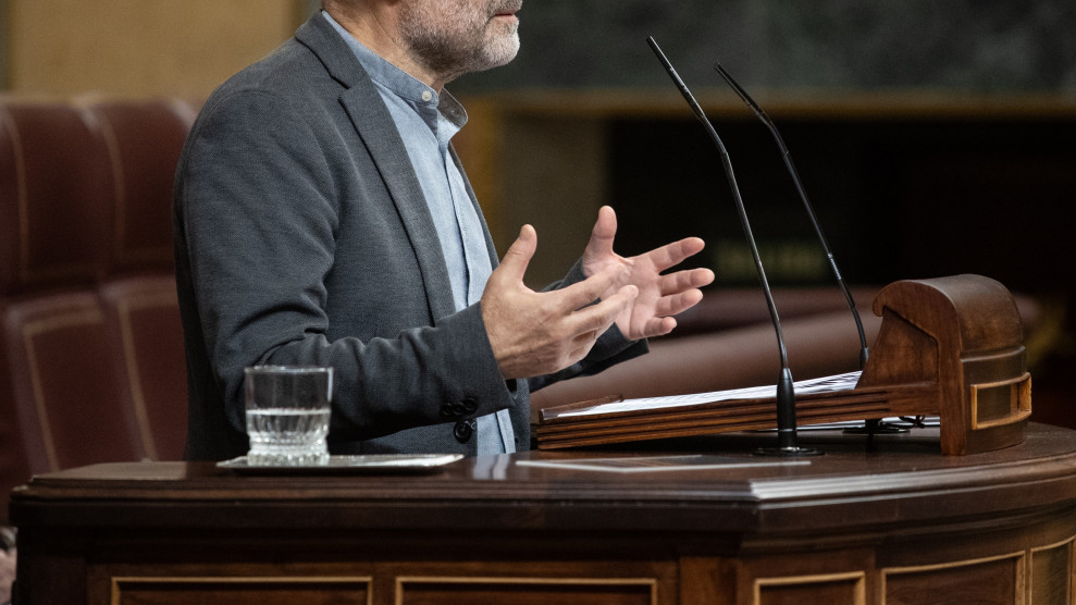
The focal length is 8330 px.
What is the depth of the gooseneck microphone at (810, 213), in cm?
721.7
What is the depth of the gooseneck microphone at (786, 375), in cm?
702.6
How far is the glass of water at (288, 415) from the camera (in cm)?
692.8
